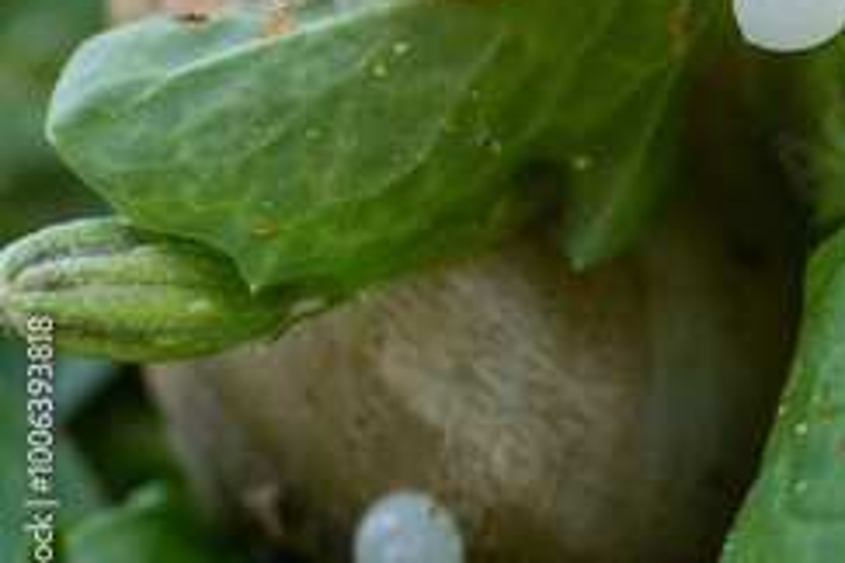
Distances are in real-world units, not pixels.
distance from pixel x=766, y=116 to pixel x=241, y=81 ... 2 cm.
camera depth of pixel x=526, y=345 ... 13 cm.
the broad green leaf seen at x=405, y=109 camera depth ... 12 cm.
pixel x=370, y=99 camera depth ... 12 cm.
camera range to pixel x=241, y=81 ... 12 cm.
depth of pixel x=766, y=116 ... 12 cm.
